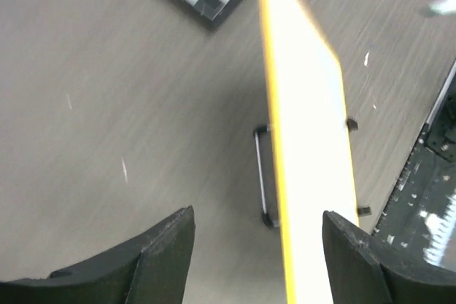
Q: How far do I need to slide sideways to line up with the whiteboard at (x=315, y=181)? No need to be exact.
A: Around 6 centimetres to the right.
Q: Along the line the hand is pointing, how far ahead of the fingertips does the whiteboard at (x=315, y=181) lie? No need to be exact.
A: About 12 centimetres along the axis.
